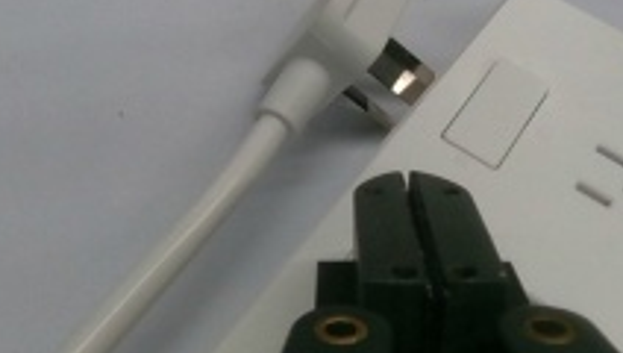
1. Distance of the surface at x=7, y=351 from the lens?
12.6 cm
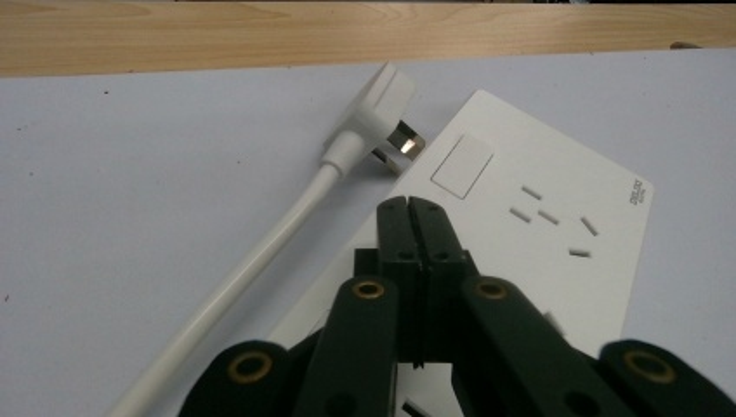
2. Distance of the white plug at x=374, y=108 from the lens?
13.8 cm
